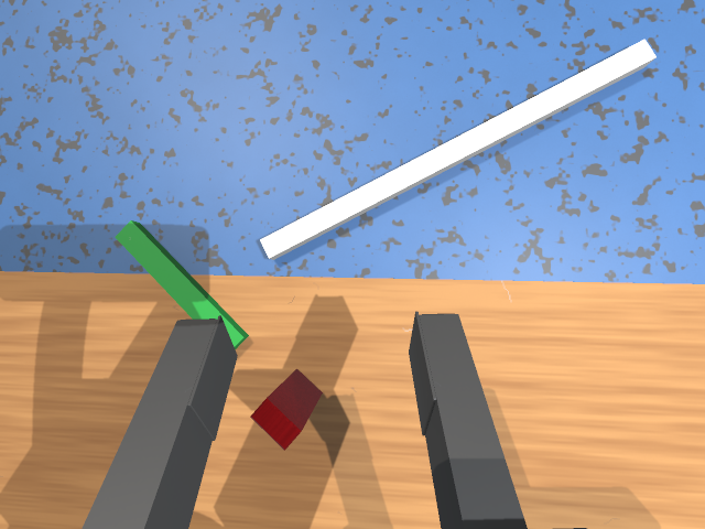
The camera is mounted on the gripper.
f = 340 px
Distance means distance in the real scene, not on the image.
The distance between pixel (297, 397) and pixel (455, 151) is 5.8 inches.
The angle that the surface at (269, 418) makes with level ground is 0°.
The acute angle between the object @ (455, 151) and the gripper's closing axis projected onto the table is 26°.
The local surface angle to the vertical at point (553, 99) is 90°.
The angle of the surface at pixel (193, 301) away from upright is 90°.
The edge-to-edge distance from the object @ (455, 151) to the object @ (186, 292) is 1.6 inches.
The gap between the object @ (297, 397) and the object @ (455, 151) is 2.4 inches.
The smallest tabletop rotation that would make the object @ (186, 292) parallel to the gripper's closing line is 45°.
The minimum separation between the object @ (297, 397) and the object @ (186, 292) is 1.3 inches.
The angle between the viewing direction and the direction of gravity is 6°.
